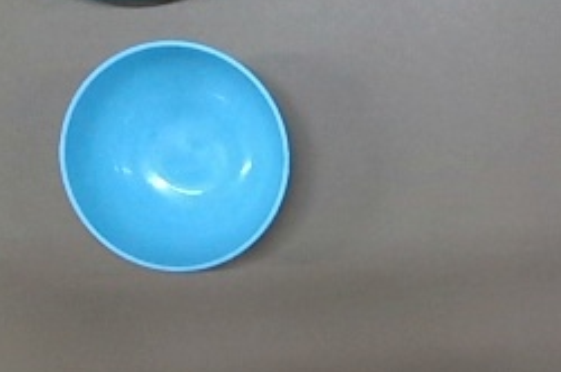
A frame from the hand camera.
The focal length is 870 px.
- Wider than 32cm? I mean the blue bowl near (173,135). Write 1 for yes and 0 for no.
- 0
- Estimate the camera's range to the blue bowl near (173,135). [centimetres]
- 54.9cm
